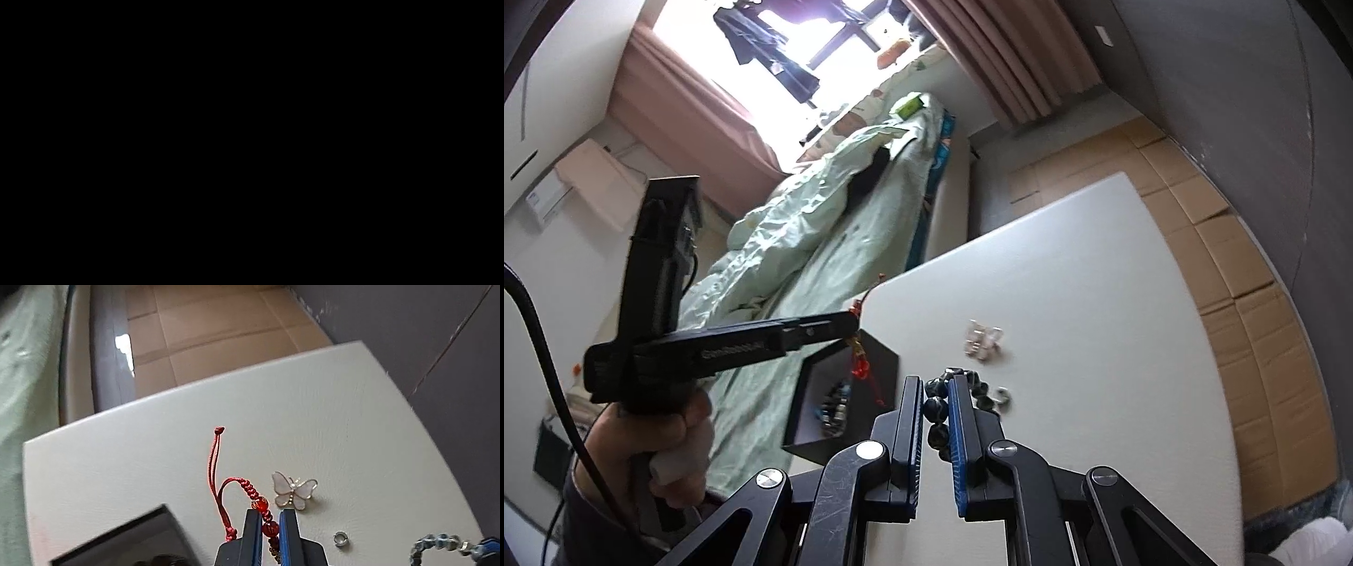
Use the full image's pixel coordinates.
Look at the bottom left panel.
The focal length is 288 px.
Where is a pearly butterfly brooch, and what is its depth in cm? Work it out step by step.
Pixel: (293, 490)
Edge pixels: (274, 489), (311, 497)
Apparent size = √((311 − 274)² + (497 − 489)²) = 38 px
Real size ≈ 3.3 cm
Distance from the camera = focal length × real size ÷ apparent size = 288 × 3.3 ÷ 38 = 25.0 cm
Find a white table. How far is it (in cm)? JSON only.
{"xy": [360, 422], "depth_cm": 28.8}
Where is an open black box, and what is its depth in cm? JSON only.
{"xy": [127, 563], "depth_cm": 18.7}
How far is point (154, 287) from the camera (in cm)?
103.4
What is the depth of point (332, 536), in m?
0.23
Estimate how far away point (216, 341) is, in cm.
90.6
